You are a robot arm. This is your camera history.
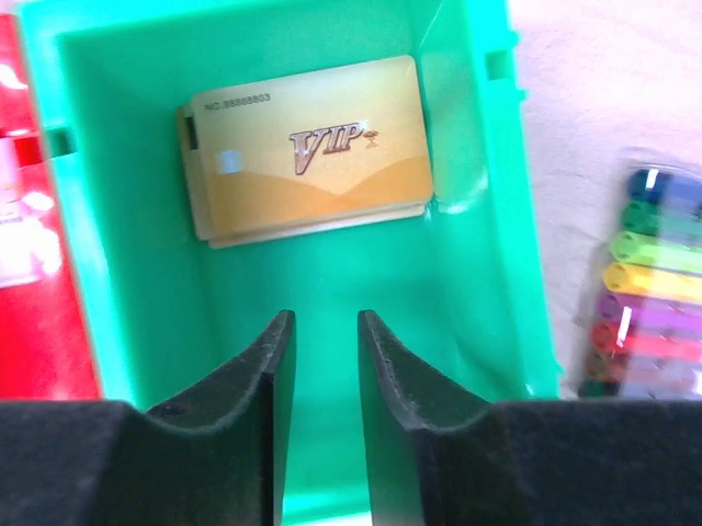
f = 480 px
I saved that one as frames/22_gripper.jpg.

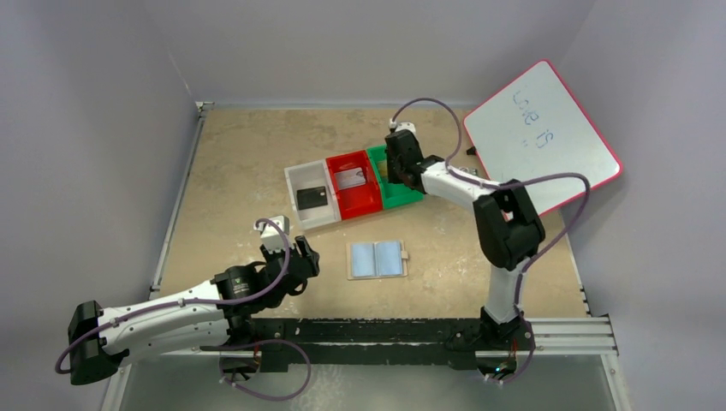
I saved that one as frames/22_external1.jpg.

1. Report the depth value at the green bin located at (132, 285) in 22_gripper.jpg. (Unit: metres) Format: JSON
{"value_m": 0.134}
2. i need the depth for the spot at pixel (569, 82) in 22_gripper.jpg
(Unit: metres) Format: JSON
{"value_m": 0.196}
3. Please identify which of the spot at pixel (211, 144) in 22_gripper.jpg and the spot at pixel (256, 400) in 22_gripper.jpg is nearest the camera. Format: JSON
{"value": "spot at pixel (256, 400) in 22_gripper.jpg"}
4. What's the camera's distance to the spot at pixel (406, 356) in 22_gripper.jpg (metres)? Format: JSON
{"value_m": 0.104}
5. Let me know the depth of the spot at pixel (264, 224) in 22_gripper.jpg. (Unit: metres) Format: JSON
{"value_m": 0.185}
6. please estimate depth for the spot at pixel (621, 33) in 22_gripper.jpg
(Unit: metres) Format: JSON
{"value_m": 0.195}
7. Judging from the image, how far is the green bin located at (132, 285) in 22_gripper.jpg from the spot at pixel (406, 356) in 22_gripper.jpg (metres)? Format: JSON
{"value_m": 0.082}
